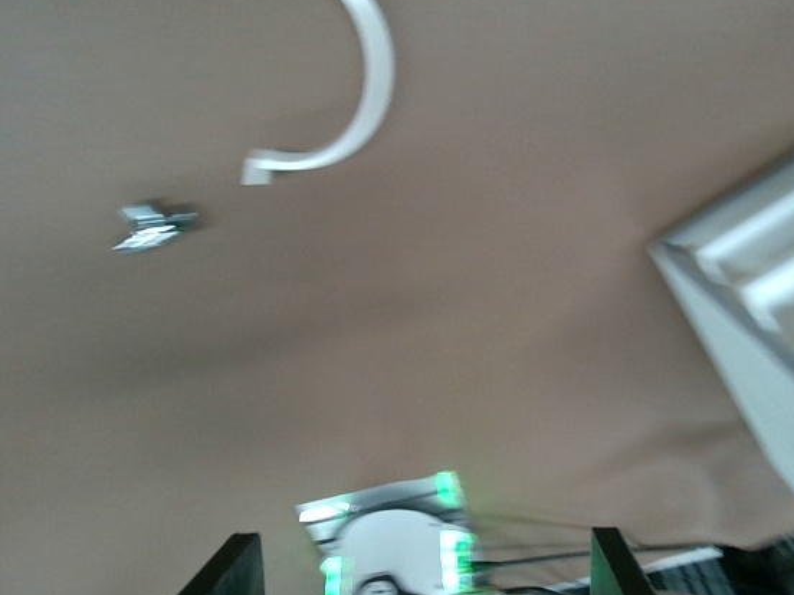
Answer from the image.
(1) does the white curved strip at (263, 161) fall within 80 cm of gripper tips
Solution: yes
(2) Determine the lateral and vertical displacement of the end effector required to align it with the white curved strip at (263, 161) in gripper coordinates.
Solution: 15.5 cm to the left / 17.6 cm up
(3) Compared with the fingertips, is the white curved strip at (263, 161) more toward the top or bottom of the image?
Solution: top
